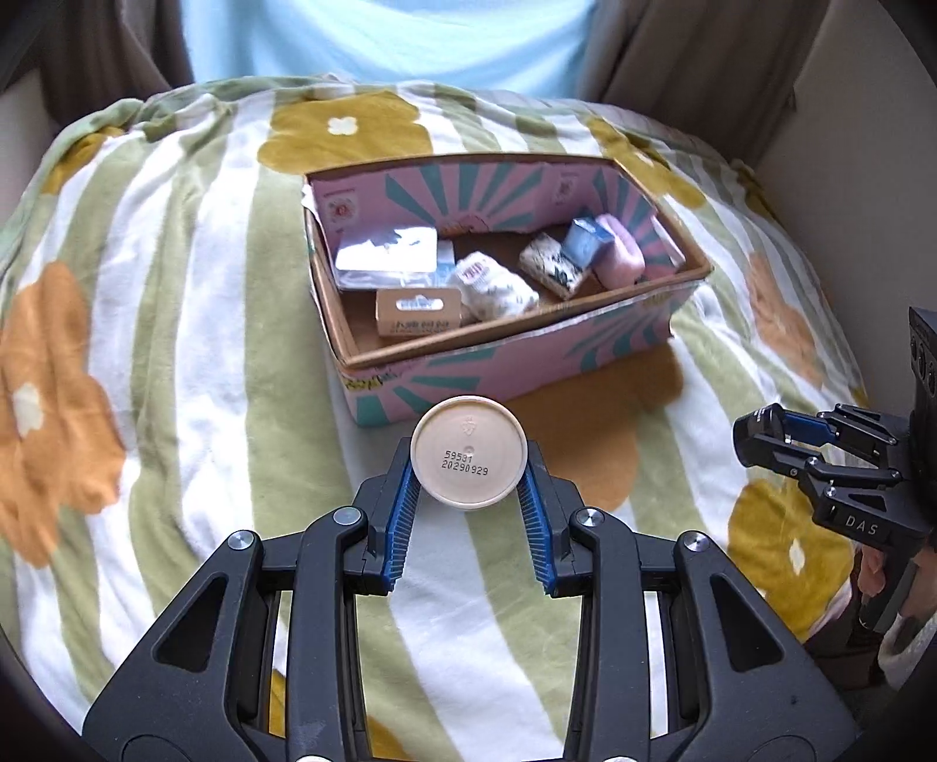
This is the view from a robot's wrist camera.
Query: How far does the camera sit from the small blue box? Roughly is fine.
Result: 0.32 m
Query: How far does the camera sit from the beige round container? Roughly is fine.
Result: 0.10 m
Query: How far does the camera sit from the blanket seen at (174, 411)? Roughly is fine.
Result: 0.21 m
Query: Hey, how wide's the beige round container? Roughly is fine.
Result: 0.03 m
